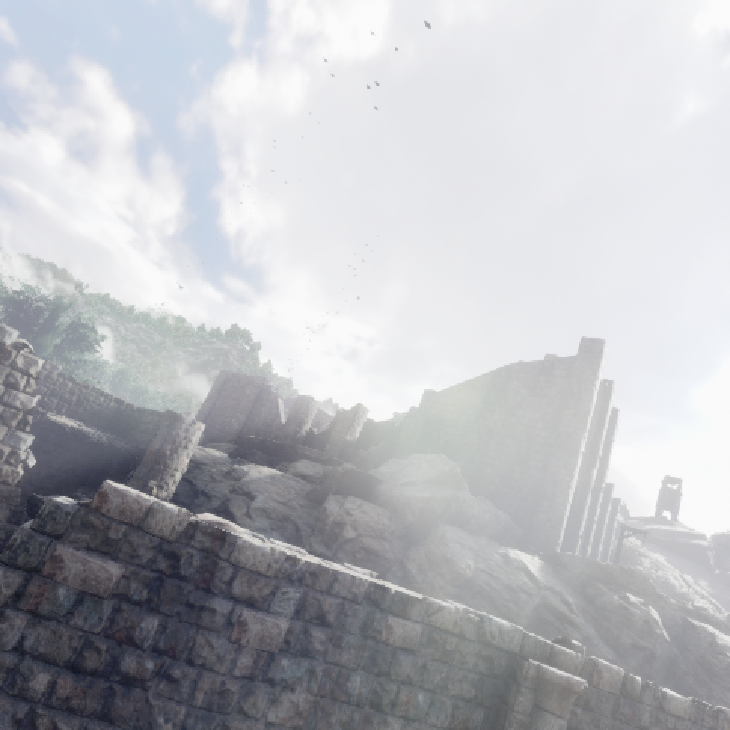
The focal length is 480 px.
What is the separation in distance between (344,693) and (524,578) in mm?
13643

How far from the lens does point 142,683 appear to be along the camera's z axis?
5761 millimetres

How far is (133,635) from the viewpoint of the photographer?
5841mm

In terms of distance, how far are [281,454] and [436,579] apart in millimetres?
16241

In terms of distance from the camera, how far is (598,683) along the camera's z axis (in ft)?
25.5

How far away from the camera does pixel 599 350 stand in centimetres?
2700

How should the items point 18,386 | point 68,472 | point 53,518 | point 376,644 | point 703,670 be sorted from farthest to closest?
1. point 68,472
2. point 703,670
3. point 18,386
4. point 376,644
5. point 53,518

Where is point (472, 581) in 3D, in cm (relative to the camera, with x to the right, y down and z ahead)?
(407, 816, 1749)

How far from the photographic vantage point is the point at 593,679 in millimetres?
7780

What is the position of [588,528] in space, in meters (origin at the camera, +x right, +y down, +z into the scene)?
(15.05, 11.08, 31.03)

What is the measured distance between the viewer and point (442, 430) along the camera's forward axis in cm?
2999

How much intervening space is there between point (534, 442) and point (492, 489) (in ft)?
11.7

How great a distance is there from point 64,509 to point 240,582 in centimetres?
229

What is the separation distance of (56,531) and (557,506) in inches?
923

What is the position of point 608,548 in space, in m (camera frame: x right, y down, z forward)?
(20.32, 15.39, 38.39)

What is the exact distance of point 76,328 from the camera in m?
42.1

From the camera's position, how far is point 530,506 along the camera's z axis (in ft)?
82.2

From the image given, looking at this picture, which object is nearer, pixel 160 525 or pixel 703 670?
pixel 160 525

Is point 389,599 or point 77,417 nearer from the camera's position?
point 389,599

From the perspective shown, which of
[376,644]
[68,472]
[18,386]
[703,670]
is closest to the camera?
[376,644]

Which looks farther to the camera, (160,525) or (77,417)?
(77,417)

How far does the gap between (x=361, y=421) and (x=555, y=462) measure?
1378 centimetres

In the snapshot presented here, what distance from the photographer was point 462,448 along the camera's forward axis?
2876 centimetres
